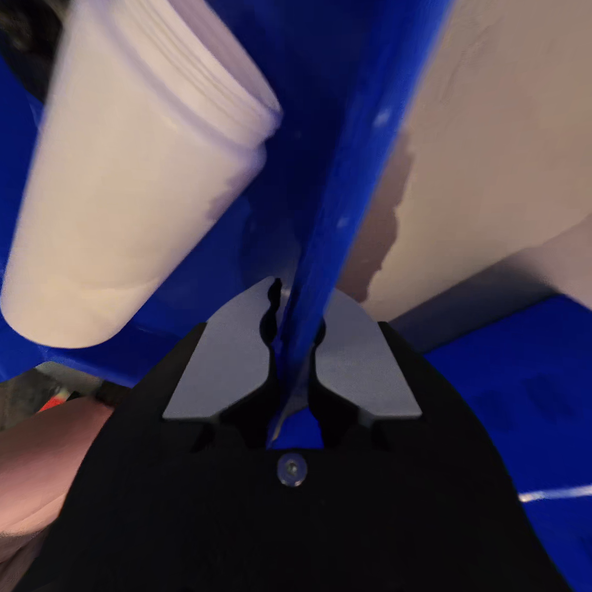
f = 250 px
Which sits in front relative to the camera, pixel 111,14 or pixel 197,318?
pixel 111,14

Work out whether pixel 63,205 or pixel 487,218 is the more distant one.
pixel 487,218

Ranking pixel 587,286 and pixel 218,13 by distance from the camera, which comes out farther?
pixel 587,286

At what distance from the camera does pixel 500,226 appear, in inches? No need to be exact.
roughly 5 inches

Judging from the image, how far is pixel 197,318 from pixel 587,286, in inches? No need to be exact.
roughly 11 inches

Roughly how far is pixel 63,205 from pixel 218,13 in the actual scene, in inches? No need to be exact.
roughly 4 inches

